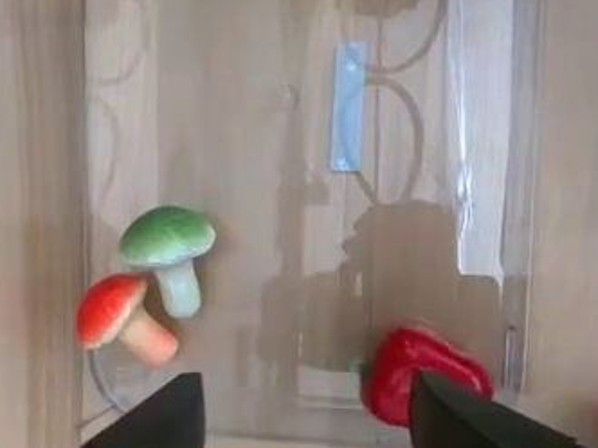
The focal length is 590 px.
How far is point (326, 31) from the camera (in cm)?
18.5
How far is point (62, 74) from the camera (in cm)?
20.9
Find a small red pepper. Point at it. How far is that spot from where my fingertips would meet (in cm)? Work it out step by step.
Where the fingertips would meet: at (301, 410), depth ≈ 10.9 cm
Small red pepper: at (413, 351), depth ≈ 16.1 cm
Ahead = object depth − fingertip depth = 16.1 − 10.9 = 5.2 cm
Right of the fingertips ≈ 3.6 cm
Down from the fingertips ≈ -0.7 cm
Straight-line distance = √(ahead² + right² + down²) = √(5.2² + 3.6² + (-0.7)²) = 6.4 cm
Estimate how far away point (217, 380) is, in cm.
20.4
